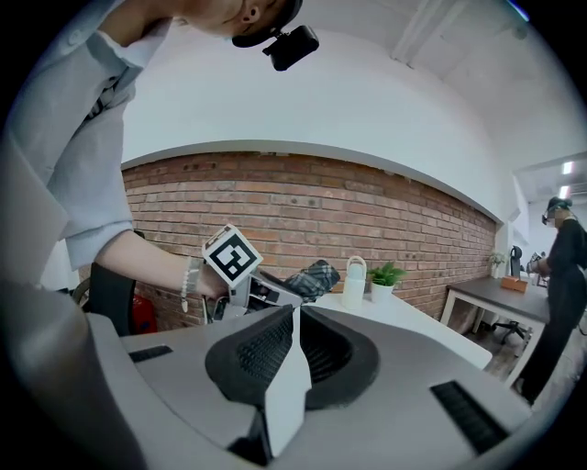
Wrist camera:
As far as I can tell, the spot at x=306, y=289 is 26.7 cm from the camera.
As far as I can tell, the spot at x=205, y=197 is 66.3 cm from the camera.
As far as I can tell, the spot at x=182, y=218 is 65.8 cm from the camera.
